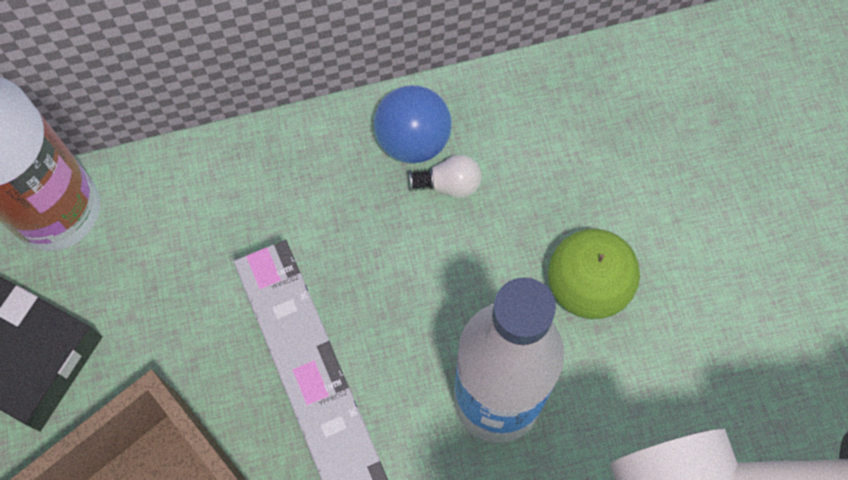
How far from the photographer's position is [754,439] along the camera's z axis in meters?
0.72

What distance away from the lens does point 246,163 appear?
0.79 meters

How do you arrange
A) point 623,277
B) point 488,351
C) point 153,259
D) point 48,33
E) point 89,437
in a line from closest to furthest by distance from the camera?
1. point 488,351
2. point 89,437
3. point 623,277
4. point 153,259
5. point 48,33

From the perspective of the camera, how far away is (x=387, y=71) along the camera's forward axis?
4.009ft

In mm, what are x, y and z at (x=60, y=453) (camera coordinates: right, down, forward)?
(-222, 130, 646)

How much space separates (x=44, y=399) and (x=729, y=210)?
499mm

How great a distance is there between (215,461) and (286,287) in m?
0.11

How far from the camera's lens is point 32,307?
0.72 m

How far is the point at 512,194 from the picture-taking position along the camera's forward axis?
78.1 centimetres

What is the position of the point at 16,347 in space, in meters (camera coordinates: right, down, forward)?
(-0.275, 0.073, 0.714)

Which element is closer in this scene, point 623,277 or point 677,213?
point 623,277

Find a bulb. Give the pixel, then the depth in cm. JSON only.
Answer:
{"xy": [449, 177], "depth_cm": 75.6}

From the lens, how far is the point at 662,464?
0.45 meters

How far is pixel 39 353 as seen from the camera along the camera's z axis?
0.71 m

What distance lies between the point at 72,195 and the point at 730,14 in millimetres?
515

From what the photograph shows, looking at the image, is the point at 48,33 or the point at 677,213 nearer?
the point at 677,213

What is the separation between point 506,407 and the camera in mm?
600

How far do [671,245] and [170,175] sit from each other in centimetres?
37.3
